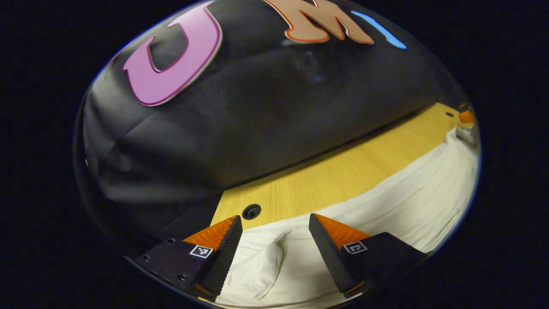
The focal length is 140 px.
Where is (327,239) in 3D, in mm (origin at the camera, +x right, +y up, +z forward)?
(42, -75, 84)

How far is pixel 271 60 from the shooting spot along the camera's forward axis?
18.8cm

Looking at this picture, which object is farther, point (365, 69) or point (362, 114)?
point (362, 114)

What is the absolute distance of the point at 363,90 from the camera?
0.203 meters

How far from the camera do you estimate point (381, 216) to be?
0.123 m

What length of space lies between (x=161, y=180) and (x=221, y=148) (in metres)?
0.245

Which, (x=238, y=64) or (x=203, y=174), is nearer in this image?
(x=238, y=64)

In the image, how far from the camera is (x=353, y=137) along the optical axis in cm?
29.5

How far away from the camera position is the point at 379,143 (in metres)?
0.257

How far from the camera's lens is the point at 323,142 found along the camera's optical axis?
0.999 ft

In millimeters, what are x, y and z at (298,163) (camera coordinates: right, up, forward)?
(62, -21, 341)

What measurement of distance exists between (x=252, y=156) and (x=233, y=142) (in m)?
0.060

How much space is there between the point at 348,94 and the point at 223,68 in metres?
0.242

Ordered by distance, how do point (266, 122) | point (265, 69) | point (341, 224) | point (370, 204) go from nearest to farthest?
point (341, 224), point (370, 204), point (265, 69), point (266, 122)

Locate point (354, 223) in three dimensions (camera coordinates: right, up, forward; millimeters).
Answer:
(107, -101, 140)

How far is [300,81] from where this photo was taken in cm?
21.5

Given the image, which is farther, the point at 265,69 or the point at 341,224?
the point at 265,69

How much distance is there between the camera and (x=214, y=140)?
0.908 ft

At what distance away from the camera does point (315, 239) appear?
112mm

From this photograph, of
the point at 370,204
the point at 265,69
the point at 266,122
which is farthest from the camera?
the point at 266,122

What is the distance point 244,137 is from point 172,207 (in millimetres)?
379

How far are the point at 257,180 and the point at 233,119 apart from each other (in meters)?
0.197

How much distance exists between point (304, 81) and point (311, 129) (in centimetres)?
11.7
